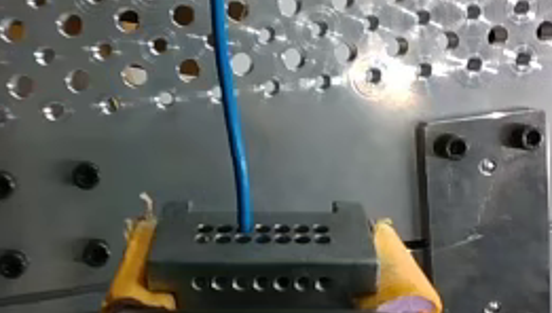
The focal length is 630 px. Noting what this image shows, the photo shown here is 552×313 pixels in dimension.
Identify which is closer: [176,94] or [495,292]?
[176,94]

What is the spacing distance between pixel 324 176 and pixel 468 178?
5.7 cm

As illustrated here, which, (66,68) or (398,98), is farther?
(398,98)

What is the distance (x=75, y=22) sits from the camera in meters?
0.228

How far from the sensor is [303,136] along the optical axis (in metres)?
0.246

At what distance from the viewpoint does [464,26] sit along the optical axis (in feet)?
0.817

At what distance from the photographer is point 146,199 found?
24.0cm

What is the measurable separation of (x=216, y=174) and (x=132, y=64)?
0.052 m

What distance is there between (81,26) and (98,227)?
75 millimetres

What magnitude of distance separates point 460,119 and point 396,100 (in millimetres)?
26

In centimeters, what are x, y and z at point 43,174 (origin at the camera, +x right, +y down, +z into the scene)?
(-8.6, 0.7, 23.2)

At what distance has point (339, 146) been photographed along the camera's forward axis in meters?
0.249

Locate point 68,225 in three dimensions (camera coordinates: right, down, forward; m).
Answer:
(-0.078, 0.026, 0.237)

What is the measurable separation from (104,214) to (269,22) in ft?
0.312

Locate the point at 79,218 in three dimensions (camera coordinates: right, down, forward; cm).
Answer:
(-7.4, 2.3, 23.7)

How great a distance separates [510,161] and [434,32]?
0.195 feet

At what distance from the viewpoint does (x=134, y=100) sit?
233 millimetres

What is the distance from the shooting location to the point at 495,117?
0.252 m

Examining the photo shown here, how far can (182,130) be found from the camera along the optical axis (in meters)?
0.238

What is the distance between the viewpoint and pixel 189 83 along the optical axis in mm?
236
